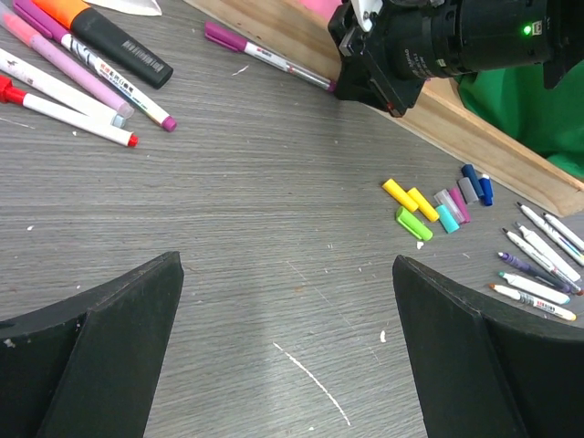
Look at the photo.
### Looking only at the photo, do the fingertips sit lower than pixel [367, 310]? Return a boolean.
false

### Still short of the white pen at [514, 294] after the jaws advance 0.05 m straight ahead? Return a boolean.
true

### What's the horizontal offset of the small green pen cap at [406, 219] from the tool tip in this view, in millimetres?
right: 112 mm

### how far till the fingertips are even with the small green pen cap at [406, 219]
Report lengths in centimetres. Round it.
~14 cm

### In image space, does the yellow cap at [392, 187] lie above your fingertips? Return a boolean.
true

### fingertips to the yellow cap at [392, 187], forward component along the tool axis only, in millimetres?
~168 mm

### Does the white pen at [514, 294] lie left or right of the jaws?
right

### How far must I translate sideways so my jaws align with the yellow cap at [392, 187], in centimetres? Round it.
right: 10 cm

